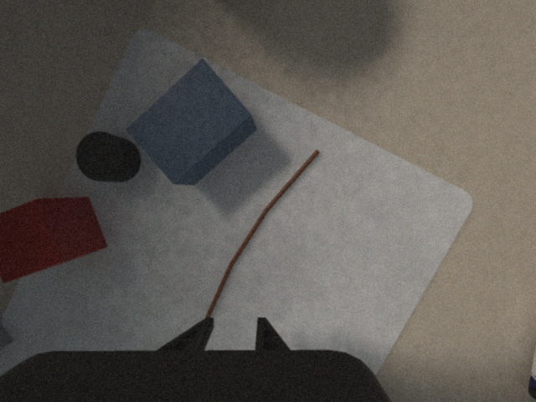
[INFO] required lateral move for the spot at pixel [526, 14]: right
[INFO] Wrist image vertical direction from the gripper's centerline for the block at [47, 235]: up
[INFO] fingers-to-cap vertical offset, tool frame: up 8.9 centimetres
[INFO] tool tip to the cap along axis: 3.9 centimetres
